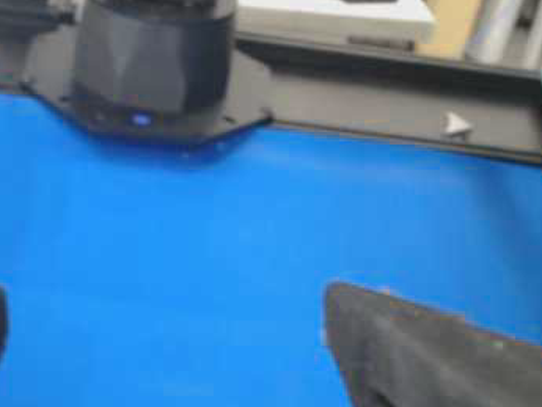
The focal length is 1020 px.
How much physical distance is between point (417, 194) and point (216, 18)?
0.202 metres

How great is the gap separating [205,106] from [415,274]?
0.710ft

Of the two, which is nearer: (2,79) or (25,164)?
(25,164)

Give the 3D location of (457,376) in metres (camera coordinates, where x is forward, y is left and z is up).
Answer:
(0.115, -0.021, -0.019)

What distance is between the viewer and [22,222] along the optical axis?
65.9 centimetres

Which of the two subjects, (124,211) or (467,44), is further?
(467,44)

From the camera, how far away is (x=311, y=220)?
733 mm

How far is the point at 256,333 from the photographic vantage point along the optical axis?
0.617 metres

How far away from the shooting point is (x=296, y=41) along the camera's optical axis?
0.958 meters

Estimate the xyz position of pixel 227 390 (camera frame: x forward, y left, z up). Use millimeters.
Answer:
(571, 24, -105)

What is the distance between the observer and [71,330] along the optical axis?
581mm

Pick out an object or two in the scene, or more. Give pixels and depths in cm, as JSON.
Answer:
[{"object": "black rail", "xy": [393, 121], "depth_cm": 88.0}]

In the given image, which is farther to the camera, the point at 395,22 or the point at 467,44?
the point at 467,44

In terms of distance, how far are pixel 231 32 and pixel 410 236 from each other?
0.689ft

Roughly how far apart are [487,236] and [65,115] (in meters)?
0.325

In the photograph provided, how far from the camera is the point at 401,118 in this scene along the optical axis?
890 mm

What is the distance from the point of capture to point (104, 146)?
2.495 feet

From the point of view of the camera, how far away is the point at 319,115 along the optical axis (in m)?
0.862
